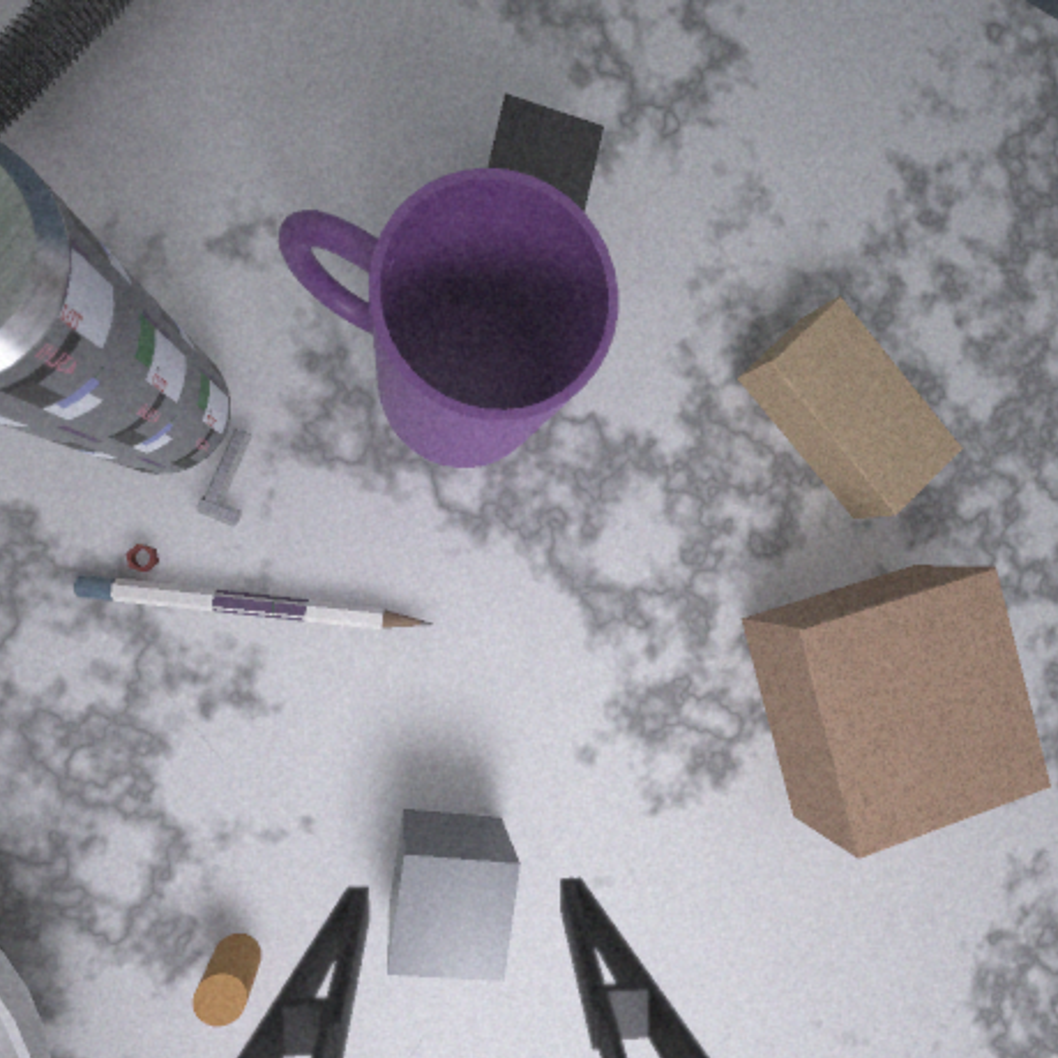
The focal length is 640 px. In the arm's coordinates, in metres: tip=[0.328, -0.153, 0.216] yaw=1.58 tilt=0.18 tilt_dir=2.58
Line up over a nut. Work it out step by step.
Nut: pixel (132, 558)
Where the gripper would land: (430, 724)
Error right in the picture ≈ -0.112 m
Error up in the picture ≈ 0.071 m
Picture right, in the arm's axes = (cos(yaw), sin(yaw)) = (cos(1.58), sin(1.58)) = (-0.009, 1.000)
Picture up, in the arm's axes = (-sin(yaw), cos(yaw)) = (-1.000, -0.009)
Move = error right · picture right + error up · picture up = -0.112 · (-0.009, 1.000) + 0.071 · (-1.000, -0.009) = (-0.070, -0.113) m
New position = tip + move = (0.328, -0.153) + (-0.070, -0.113) = (0.258, -0.266) m
Distance to move = √((-0.070)² + (-0.113)²) = 0.133 m
Lined up already (within 0.02 m)? 0.133 ≥ 0.02, so no
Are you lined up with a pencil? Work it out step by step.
Pencil: pixel (238, 602)
Where the gripper would land: (430, 724)
Error right in the picture ≈ -0.073 m
Error up in the picture ≈ 0.053 m
Picture right, in the arm's axes = (cos(yaw), sin(yaw)) = (cos(1.58), sin(1.58)) = (-0.009, 1.000)
Picture up, in the arm's axes = (-sin(yaw), cos(yaw)) = (-1.000, -0.009)
Move = error right · picture right + error up · picture up = -0.073 · (-0.009, 1.000) + 0.053 · (-1.000, -0.009) = (-0.052, -0.073) m
New position = tip + move = (0.328, -0.153) + (-0.052, -0.073) = (0.276, -0.226) m
Distance to move = √((-0.052)² + (-0.073)²) = 0.090 m
Lined up (within 0.02 m)? 0.090 ≥ 0.02, so no
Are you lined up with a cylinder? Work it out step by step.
Cylinder: pixel (227, 980)
Where the gripper would land: (430, 724)
Error right in the picture ≈ -0.075 m
Error up in the picture ≈ -0.081 m
Picture right, in the arm's axes = (cos(yaw), sin(yaw)) = (cos(1.58), sin(1.58)) = (-0.009, 1.000)
Picture up, in the arm's axes = (-sin(yaw), cos(yaw)) = (-1.000, -0.009)
Move = error right · picture right + error up · picture up = -0.075 · (-0.009, 1.000) + (-0.081) · (-1.000, -0.009) = (0.082, -0.074) m
New position = tip + move = (0.328, -0.153) + (0.082, -0.074) = (0.410, -0.227) m
Distance to move = √(0.082² + (-0.074)²) = 0.110 m
Lined up (within 0.02 m)? 0.110 ≥ 0.02, so no
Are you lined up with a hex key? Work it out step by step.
Hex key: pixel (222, 482)
Where the gripper would land: (430, 724)
Error right in the picture ≈ -0.078 m
Error up in the picture ≈ 0.100 m
Picture right, in the arm's axes = (cos(yaw), sin(yaw)) = (cos(1.58), sin(1.58)) = (-0.009, 1.000)
Picture up, in the arm's axes = (-sin(yaw), cos(yaw)) = (-1.000, -0.009)
Move = error right · picture right + error up · picture up = -0.078 · (-0.009, 1.000) + 0.100 · (-1.000, -0.009) = (-0.099, -0.079) m
New position = tip + move = (0.328, -0.153) + (-0.099, -0.079) = (0.229, -0.232) m
Distance to move = √((-0.099)² + (-0.079)²) = 0.127 m
Lined up (within 0.02 m)? 0.127 ≥ 0.02, so no
